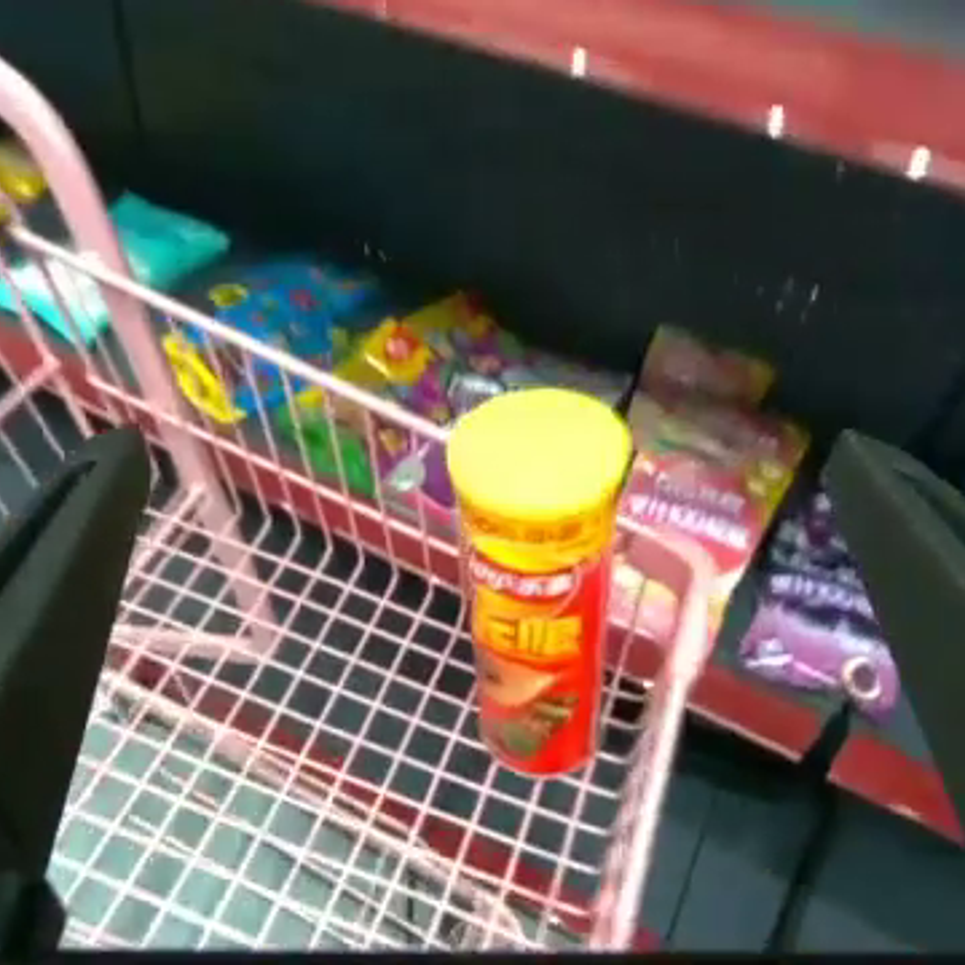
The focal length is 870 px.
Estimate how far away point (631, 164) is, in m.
0.73
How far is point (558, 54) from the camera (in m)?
0.41
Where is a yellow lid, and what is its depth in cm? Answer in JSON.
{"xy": [540, 446], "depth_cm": 34.5}
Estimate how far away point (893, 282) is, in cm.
69.4
